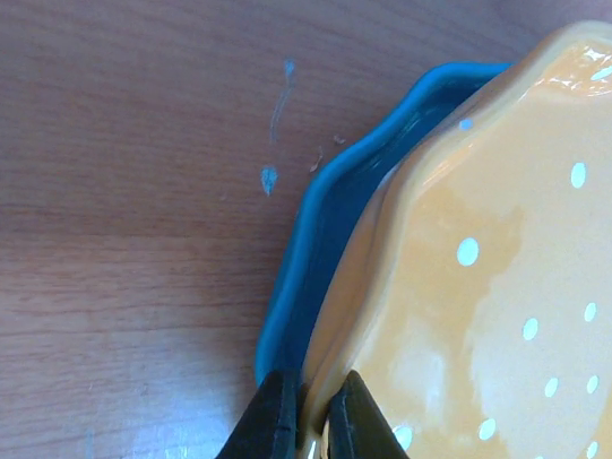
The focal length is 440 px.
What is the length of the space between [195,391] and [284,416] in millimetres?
73

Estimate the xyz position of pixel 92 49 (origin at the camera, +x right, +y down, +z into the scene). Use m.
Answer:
(-0.054, -0.045, 0.111)

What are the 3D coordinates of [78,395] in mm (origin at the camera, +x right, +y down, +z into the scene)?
(-62, 45, 119)

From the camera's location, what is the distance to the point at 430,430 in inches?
4.75

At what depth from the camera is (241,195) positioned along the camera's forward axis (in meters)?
0.133

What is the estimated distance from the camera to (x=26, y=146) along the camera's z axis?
10.7 cm

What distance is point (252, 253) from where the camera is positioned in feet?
0.451

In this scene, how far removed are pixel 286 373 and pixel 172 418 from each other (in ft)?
0.211

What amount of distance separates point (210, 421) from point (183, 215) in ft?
0.216

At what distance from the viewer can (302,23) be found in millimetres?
135

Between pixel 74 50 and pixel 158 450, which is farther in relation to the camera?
pixel 158 450

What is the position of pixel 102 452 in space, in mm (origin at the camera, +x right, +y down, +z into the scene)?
(-58, 64, 124)

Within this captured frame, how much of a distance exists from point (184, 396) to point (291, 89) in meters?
0.099

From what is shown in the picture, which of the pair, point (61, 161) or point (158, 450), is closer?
point (61, 161)

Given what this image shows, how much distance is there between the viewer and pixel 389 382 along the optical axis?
11.0 cm

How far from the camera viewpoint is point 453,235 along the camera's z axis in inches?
4.46

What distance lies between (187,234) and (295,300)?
0.037 m

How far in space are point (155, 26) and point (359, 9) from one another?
2.57 inches

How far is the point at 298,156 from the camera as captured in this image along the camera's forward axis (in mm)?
140

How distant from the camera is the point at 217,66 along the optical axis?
125 millimetres
